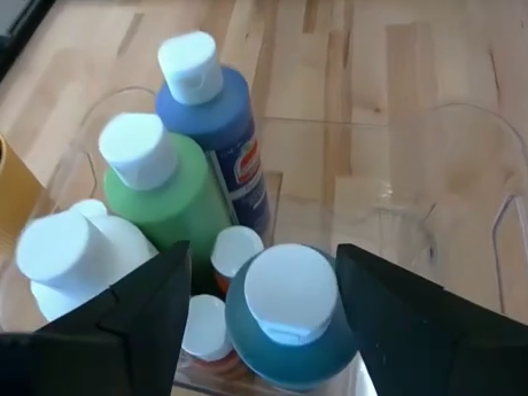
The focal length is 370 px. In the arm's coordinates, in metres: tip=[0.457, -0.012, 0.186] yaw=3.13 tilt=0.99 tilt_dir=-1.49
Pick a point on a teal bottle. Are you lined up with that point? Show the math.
Teal bottle: pixel (290, 299)
Going straight down, the gripper lands at: (265, 261)
Gap right in the picture ~ 0.006 m
Gap up in the picture ~ -0.011 m
Picture right, in the arm's axes = (cos(yaw), sin(yaw)) = (cos(3.13), sin(3.13)) = (-1.000, 0.012)
Picture up, in the arm's axes = (-sin(yaw), cos(yaw)) = (-0.012, -1.000)
Move = gap right * picture right + gap up * picture up = 0.006 * (-1.000, 0.012) + (-0.011) * (-0.012, -1.000) = (-0.006, 0.011) m
New position = tip + move = (0.457, -0.012) + (-0.006, 0.011) = (0.451, -0.001) m
Distance to move = sqrt((-0.006)**2 + 0.011**2) = 0.013 m
Lined up (within 0.02 m)? 0.013 < 0.02, so yes
